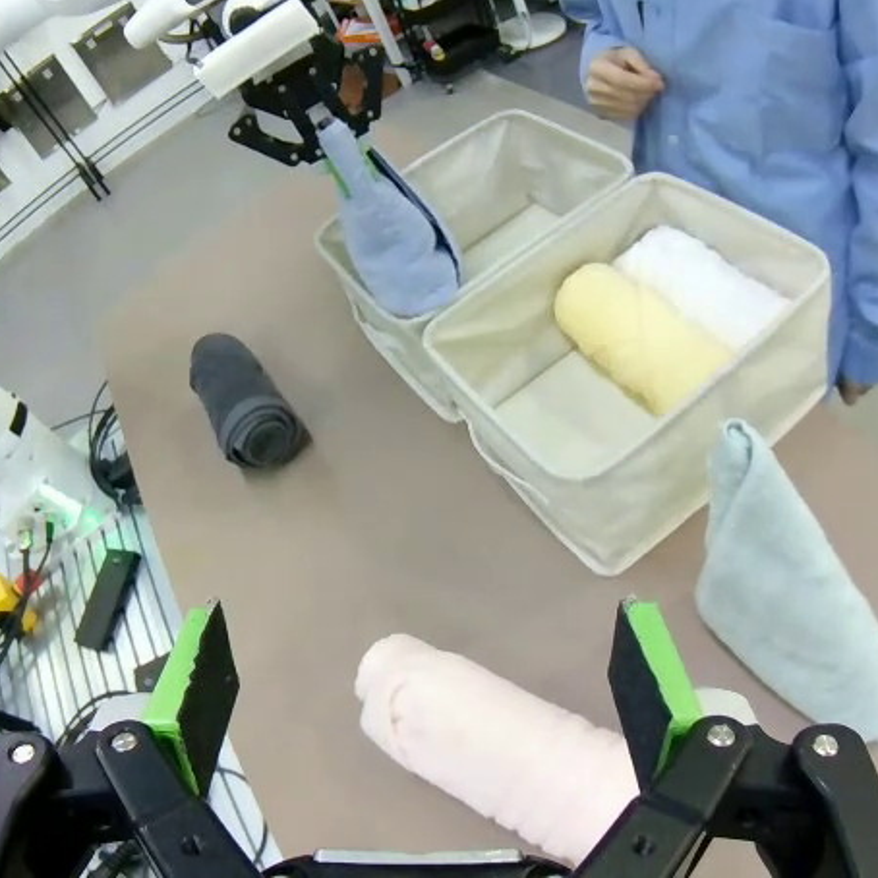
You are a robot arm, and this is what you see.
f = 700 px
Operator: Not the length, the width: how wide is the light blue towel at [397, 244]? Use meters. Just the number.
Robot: 0.070
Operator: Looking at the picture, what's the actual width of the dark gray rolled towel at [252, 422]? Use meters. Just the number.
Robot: 0.075
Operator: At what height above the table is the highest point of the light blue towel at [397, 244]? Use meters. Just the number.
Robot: 0.298
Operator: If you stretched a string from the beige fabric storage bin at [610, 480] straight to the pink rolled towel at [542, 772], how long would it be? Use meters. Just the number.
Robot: 0.195
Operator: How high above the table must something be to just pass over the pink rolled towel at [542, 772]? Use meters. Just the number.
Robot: 0.079
